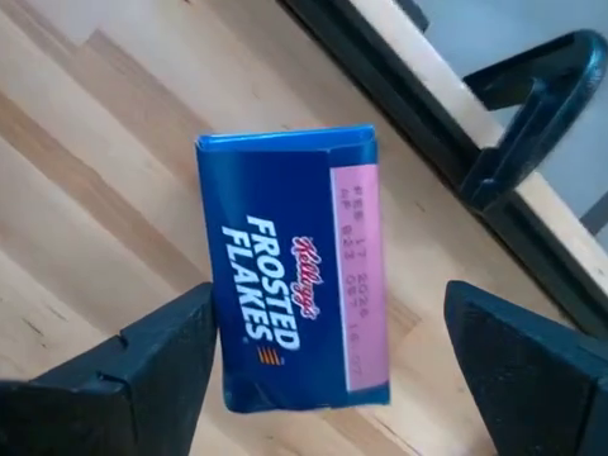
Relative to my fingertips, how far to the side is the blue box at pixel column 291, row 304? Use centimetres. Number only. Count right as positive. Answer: -1.2
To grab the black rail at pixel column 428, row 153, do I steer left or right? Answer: right
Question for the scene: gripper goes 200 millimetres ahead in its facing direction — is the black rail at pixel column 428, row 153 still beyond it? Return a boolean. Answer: false
